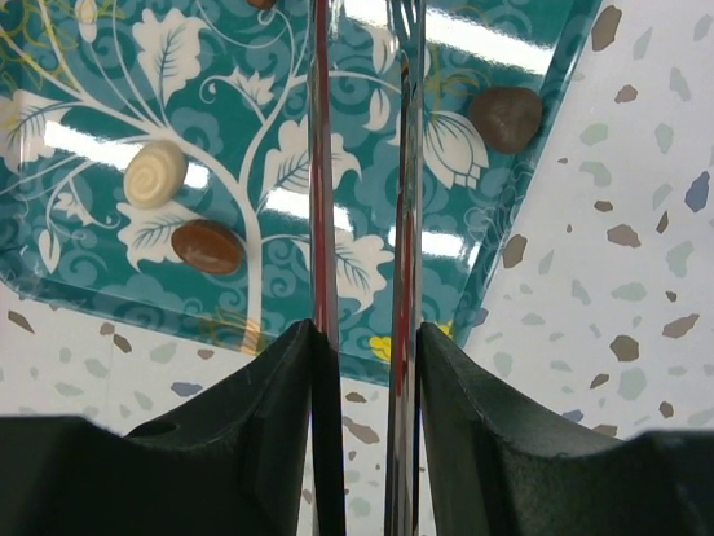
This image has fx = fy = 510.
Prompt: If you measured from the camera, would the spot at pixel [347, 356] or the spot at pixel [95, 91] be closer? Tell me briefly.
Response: The spot at pixel [95, 91].

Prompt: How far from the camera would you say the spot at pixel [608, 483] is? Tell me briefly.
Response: I'd say 1.5 inches.

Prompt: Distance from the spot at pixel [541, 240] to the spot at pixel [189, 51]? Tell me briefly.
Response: About 8.2 inches apart.

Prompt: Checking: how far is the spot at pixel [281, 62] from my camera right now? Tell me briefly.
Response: The depth is 9.8 inches.

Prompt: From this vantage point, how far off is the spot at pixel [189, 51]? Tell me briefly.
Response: It's about 9.8 inches away.

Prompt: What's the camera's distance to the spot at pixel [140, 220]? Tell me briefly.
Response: Approximately 11.1 inches.

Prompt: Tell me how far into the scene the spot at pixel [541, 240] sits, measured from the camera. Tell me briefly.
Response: 11.2 inches, roughly.

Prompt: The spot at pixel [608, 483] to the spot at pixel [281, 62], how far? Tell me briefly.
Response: Best guess: 9.7 inches.

